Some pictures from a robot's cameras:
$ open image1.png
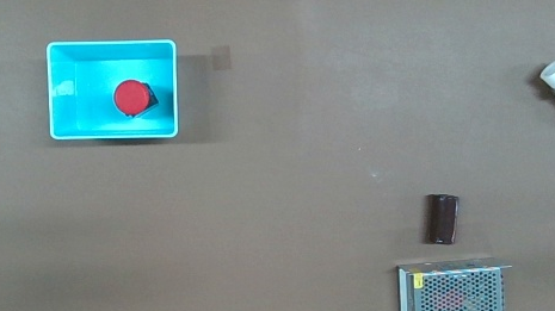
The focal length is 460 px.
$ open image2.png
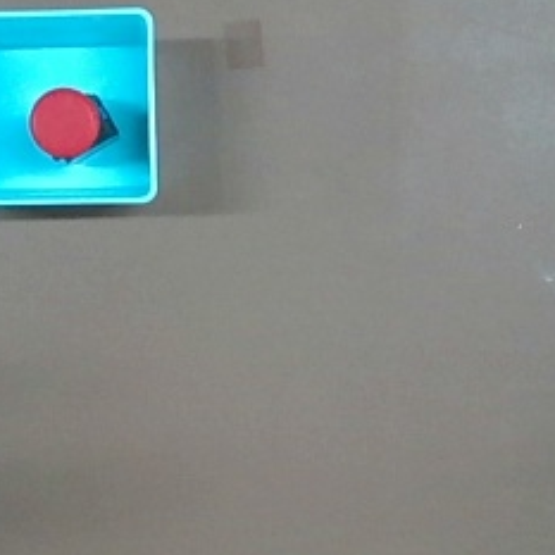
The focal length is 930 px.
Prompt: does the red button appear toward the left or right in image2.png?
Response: left

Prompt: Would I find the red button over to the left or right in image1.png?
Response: left

